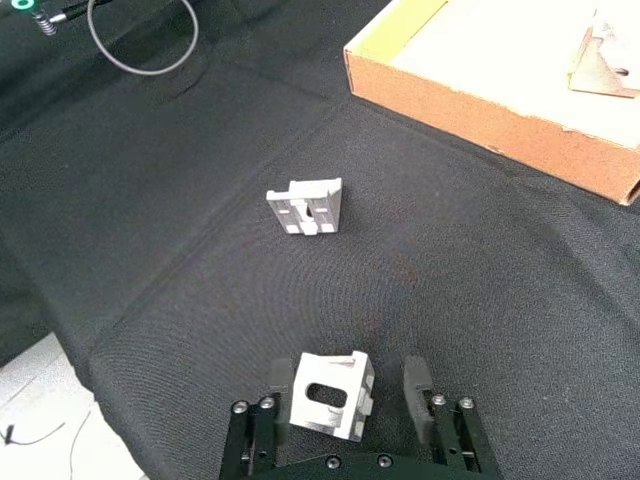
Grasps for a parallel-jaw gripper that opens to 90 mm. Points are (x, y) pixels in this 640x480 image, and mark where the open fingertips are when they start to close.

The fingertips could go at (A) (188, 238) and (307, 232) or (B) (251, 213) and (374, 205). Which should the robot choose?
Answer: B

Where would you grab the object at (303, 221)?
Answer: [[251, 213], [374, 211]]

